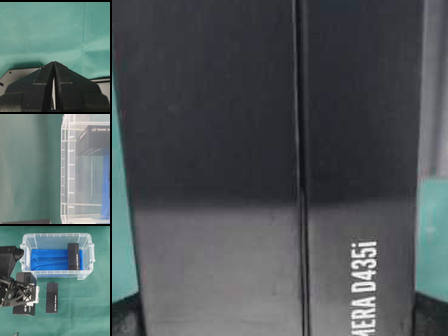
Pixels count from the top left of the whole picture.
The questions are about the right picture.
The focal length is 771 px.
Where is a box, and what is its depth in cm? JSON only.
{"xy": [258, 236], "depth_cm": 14.3}
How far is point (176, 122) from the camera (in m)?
0.136
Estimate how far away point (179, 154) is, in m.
0.138
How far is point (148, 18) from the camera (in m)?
0.129
